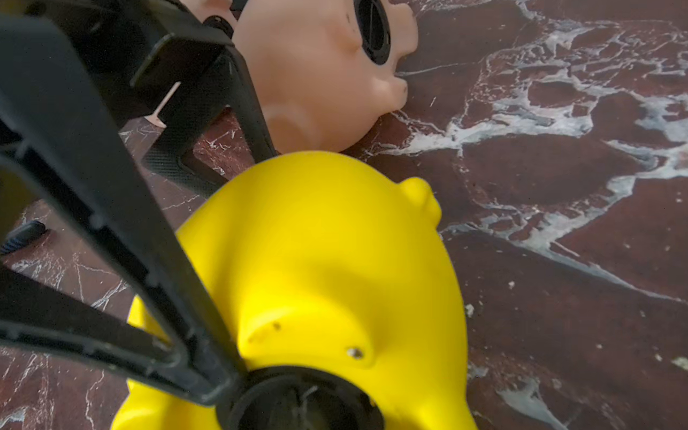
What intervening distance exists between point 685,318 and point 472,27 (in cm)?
20.9

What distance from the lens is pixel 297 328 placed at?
0.080 metres

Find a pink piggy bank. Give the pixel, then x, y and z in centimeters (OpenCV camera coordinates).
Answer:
(308, 74), at (-1.9, -6.9, 18.7)

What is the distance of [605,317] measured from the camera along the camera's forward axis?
162mm

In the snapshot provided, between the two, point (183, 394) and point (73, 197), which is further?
point (183, 394)

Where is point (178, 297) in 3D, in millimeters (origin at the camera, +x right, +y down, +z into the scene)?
(-33, 15, 69)

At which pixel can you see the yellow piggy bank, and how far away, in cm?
(334, 266), 8.8 cm

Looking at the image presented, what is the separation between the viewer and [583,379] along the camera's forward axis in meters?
0.154

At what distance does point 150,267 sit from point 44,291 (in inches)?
1.38

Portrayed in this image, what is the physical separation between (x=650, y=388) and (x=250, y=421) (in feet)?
0.473

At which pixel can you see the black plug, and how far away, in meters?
(357, 426), 0.090 meters

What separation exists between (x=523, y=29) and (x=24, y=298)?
0.980 ft

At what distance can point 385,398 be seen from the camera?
0.088 metres

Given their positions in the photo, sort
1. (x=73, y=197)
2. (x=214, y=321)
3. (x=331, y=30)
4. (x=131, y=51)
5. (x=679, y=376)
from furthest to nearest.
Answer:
(x=331, y=30) → (x=679, y=376) → (x=131, y=51) → (x=214, y=321) → (x=73, y=197)

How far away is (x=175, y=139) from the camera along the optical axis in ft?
0.528

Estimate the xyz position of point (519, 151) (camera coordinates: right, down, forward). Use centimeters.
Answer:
(9.4, -3.3, 21.3)

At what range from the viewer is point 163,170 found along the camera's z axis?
166mm

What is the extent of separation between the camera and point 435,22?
0.295m

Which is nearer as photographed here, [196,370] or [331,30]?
[196,370]

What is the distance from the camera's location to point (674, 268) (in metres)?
0.164
